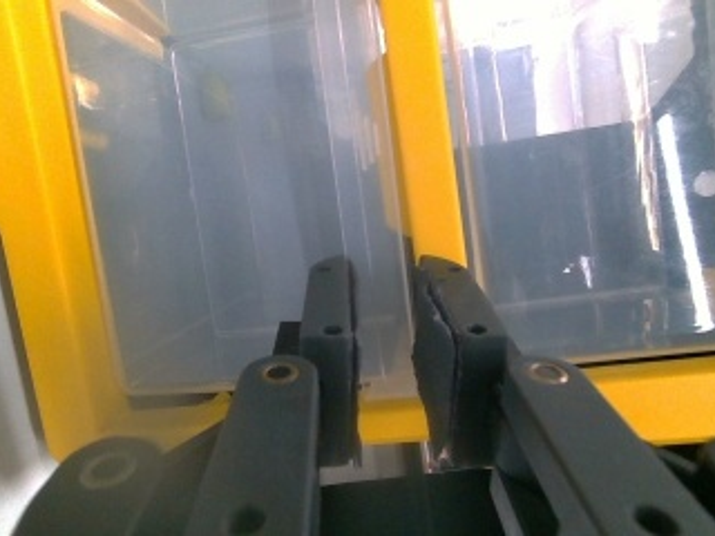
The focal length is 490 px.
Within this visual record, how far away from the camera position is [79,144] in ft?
0.331

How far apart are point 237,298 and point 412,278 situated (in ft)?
0.122

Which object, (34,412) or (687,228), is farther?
(34,412)

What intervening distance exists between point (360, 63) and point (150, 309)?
68 mm

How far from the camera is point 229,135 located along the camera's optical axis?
0.097 metres

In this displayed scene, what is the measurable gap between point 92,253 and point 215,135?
0.038 metres

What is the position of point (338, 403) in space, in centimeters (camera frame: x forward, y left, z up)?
(7.5, 0.3, -2.1)

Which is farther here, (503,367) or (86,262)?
(86,262)

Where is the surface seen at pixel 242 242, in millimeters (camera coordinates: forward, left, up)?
(100, 24, 5)

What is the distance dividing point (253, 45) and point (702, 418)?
111 mm

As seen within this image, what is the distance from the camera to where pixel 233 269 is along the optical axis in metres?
0.101

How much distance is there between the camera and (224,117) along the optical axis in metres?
0.097

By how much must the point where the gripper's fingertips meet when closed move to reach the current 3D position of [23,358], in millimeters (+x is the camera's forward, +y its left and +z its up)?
(14, 95, -18)

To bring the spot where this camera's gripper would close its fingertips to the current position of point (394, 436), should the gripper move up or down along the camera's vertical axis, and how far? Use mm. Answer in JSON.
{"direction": "down", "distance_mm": 25}

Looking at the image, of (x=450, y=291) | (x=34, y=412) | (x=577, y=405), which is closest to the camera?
(x=577, y=405)

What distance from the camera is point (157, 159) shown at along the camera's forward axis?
0.328 ft

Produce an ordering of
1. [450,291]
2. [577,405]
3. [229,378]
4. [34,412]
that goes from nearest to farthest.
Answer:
[577,405] → [450,291] → [229,378] → [34,412]

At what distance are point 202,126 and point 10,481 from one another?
0.102 meters

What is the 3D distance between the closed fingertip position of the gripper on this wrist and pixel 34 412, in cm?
10.0

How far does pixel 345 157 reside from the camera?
0.090 metres

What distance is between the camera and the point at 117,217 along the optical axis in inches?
4.07

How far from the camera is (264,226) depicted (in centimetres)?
9.9

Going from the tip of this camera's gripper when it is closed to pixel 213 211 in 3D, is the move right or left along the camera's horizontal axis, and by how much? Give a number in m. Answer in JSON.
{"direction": "left", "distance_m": 0.035}

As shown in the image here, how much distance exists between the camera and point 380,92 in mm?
90

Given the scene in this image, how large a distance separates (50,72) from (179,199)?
3.6cm

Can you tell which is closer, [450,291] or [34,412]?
[450,291]

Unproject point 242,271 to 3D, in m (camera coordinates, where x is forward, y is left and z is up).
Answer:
(0.101, 0.024, -0.001)
